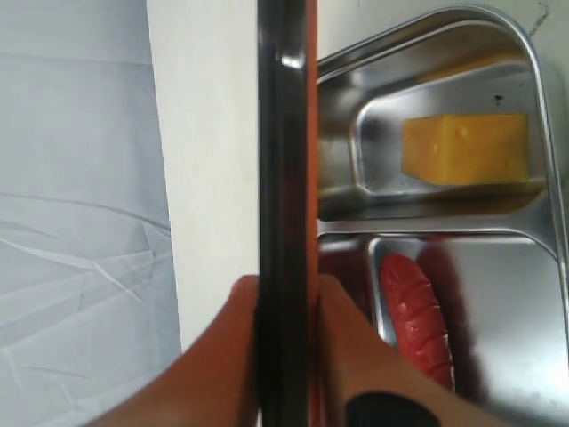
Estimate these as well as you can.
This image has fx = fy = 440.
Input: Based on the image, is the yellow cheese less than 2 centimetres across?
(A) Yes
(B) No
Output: (B) No
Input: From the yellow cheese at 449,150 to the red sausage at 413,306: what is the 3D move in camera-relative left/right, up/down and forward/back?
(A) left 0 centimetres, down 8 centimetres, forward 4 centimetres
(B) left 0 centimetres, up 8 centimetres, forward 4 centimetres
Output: (A) left 0 centimetres, down 8 centimetres, forward 4 centimetres
